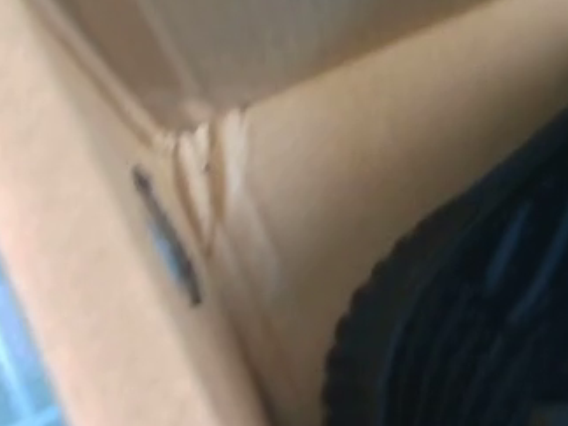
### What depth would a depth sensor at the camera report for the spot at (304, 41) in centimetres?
21.5

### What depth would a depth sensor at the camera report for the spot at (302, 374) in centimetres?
22.4

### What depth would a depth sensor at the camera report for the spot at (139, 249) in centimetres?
11.9

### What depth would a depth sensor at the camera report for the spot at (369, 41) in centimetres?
22.9

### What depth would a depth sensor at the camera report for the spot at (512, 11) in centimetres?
23.8

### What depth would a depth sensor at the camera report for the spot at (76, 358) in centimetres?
11.0

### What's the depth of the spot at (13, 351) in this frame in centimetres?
24.0

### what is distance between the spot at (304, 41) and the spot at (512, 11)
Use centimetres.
5.3

